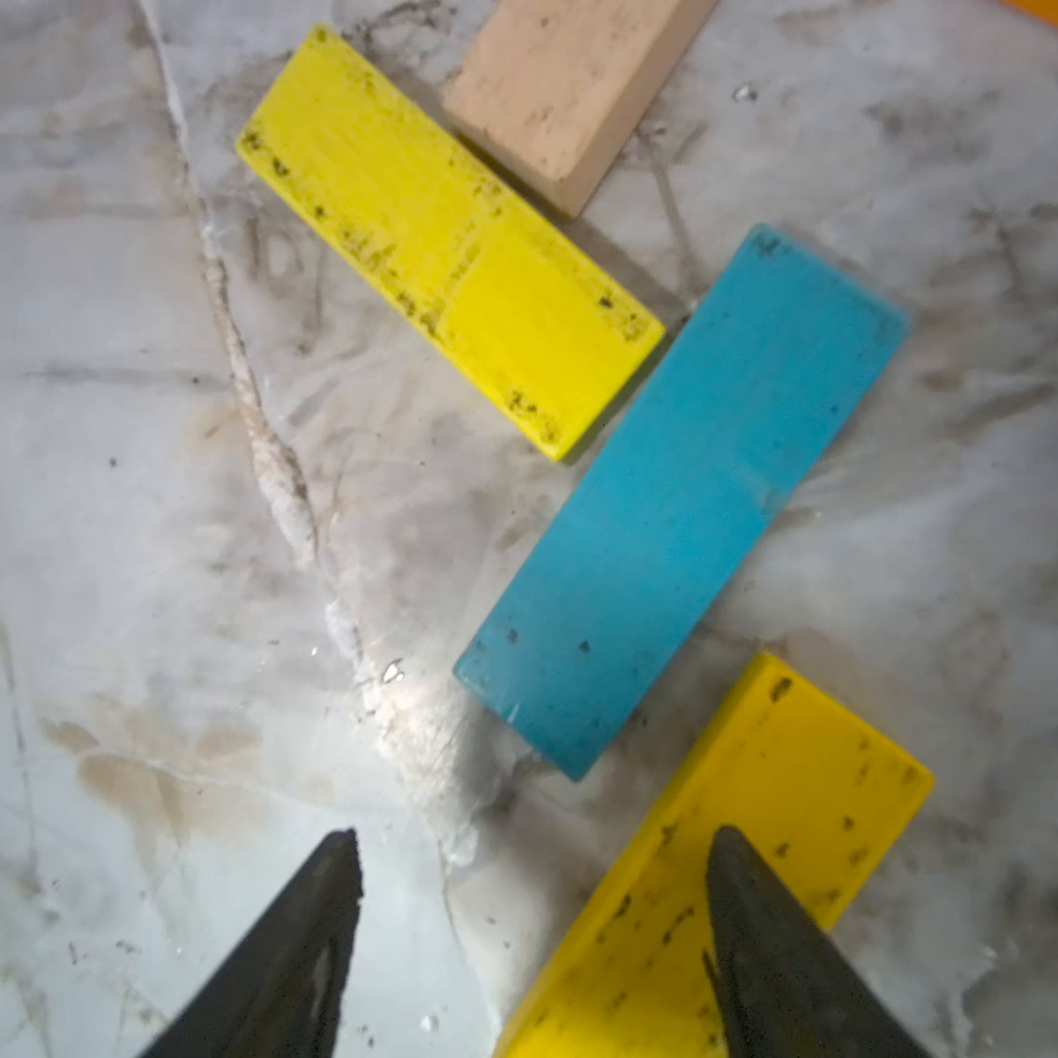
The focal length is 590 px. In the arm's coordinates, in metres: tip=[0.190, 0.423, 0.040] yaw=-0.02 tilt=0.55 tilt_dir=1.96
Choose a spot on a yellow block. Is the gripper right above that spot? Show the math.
Yellow block: at (782, 804)
Where the gripper would land: (566, 804)
Gap right in the picture ≈ 0.038 m
Gap up in the picture ≈ 0.009 m
Picture right, in the arm's axes = (cos(yaw), sin(yaw)) = (cos(-0.02), sin(-0.02)) = (1.000, -0.020)
Picture up, in the arm's axes = (-sin(yaw), cos(yaw)) = (0.020, 1.000)
Move = gap right × picture right + gap up × picture up = 0.038 × (1.000, -0.020) + 0.009 × (0.020, 1.000) = (0.038, 0.008) m
Goal = tip + move = (0.190, 0.423) + (0.038, 0.008) = (0.228, 0.431) m
Length of the move = √(0.038² + 0.008²) = 0.039 m
Lined up (within 0.02 m)? 0.039 ≥ 0.02, so no
